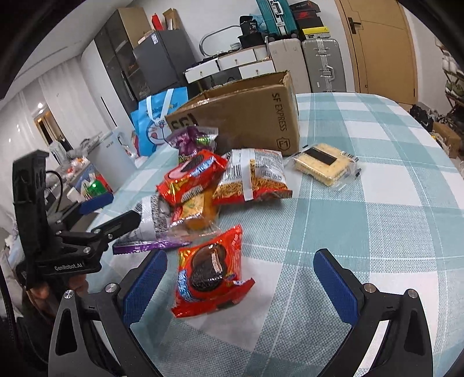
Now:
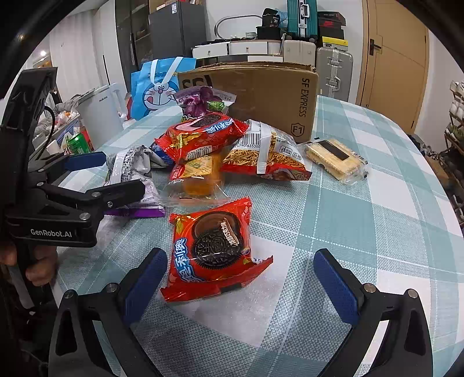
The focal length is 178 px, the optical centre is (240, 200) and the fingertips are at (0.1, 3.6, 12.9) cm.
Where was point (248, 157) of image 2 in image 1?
[233, 189]
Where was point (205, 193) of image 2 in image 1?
[202, 228]
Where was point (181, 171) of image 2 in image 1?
[180, 213]
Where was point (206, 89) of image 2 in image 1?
[191, 128]
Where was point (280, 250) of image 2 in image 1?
[270, 268]
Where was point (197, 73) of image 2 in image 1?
[181, 113]
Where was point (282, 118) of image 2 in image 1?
[267, 136]
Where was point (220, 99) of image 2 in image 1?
[206, 134]
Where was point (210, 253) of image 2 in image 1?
[202, 280]
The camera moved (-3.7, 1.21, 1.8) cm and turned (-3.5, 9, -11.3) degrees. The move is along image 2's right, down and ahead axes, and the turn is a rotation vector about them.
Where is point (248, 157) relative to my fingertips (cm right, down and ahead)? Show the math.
Match in image 1: (233, 189)
Lens distortion: small
Corrected for the turn = (233, 189) rotated by (3.5, -9, 11.3) degrees = (208, 174)
Disparity in x = 208 - 248 = -40 px
Pixels from centre = 208 - 240 = -32 px
Depth = (focal length * move right - pixels from centre * move ahead) / disparity = (178 * (-3.7) - (-32) * 1.8) / (-40) = (-658.6 - (-57.6)) / (-40) = -601 / (-40) = 15.0 cm
Right of the camera = (x - centre x) * depth / focal length = (248 - 240) * 15.0 / 178 = 0.7 cm
Down from the camera = (y - centre y) * depth / focal length = (157 - 200) * 15.0 / 178 = -3.6 cm
From the fingertips = (right, down, depth) - fingertips = (0.7, -3.6, 15.0) - (0.1, 3.6, 12.9) = (0.6, -7.2, 2.1) cm
Is that point where the fingertips would close? no
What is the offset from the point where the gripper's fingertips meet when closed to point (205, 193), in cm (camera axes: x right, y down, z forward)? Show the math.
Match in image 1: (202, 228)
Lens distortion: small
Corrected for the turn = (202, 228) rotated by (3.5, -9, 11.3) degrees = (168, 207)
Disparity in x = 168 - 205 = -37 px
Pixels from centre = 168 - 240 = -72 px
Depth = (focal length * move right - pixels from centre * move ahead) / disparity = (178 * (-3.7) - (-72) * 1.8) / (-37) = (-658.6 - (-129.6)) / (-37) = -529 / (-37) = 14.3 cm
Right of the camera = (x - centre x) * depth / focal length = (205 - 240) * 14.3 / 178 = -2.8 cm
Down from the camera = (y - centre y) * depth / focal length = (193 - 200) * 14.3 / 178 = -0.6 cm
From the fingertips = (right, down, depth) - fingertips = (-2.8, -0.6, 14.3) - (0.1, 3.6, 12.9) = (-2.9, -4.2, 1.4) cm
Is that point where the fingertips would close? no
